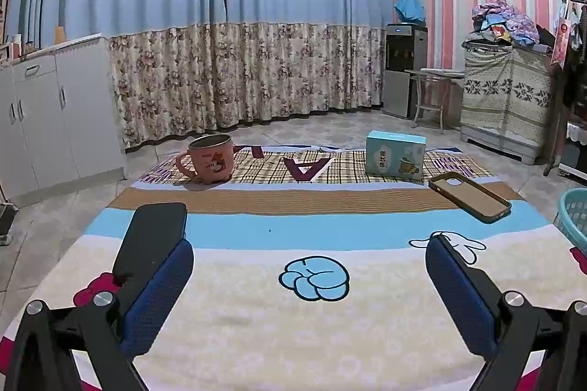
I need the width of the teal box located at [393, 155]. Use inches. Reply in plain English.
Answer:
The breadth of the teal box located at [393, 155] is about 4.1 in.
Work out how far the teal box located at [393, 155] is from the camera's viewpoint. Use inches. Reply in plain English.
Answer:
The teal box located at [393, 155] sits 19.4 in from the camera.
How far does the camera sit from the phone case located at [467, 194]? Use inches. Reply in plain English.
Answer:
The phone case located at [467, 194] lies at roughly 16.6 in from the camera.
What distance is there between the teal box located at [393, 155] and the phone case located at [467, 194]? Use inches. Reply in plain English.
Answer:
A string stretched from the teal box located at [393, 155] to the phone case located at [467, 194] would measure 5.9 in.
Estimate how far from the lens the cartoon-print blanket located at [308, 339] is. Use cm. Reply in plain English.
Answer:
The range from the camera to the cartoon-print blanket located at [308, 339] is 20.3 cm.
